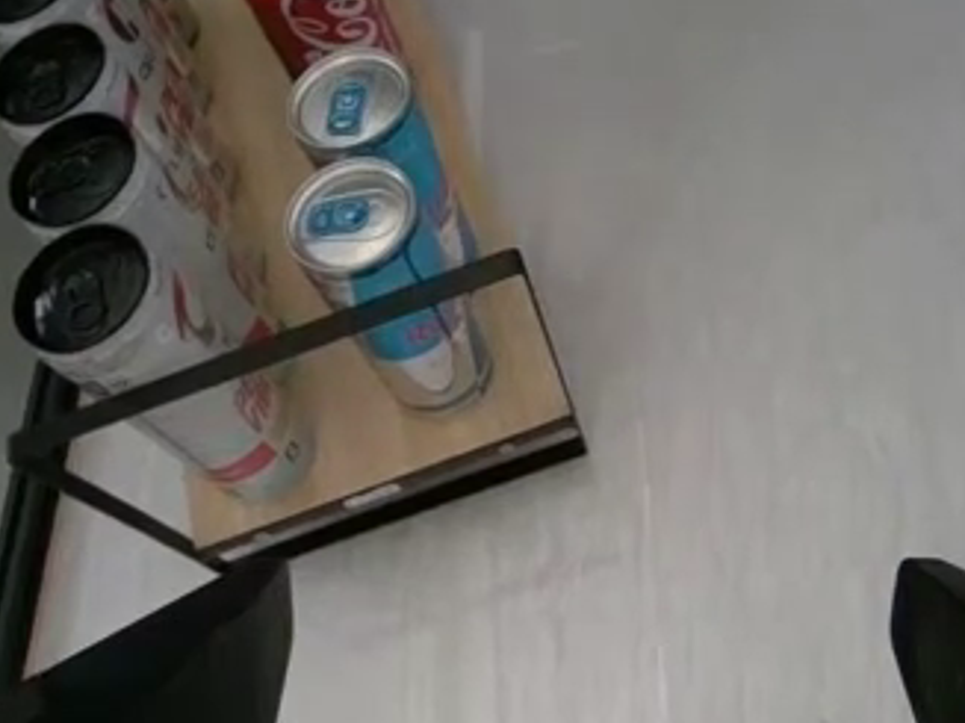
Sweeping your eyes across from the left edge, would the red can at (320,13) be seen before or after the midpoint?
before
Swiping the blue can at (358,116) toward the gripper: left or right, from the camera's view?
right
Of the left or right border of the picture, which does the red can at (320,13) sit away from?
right
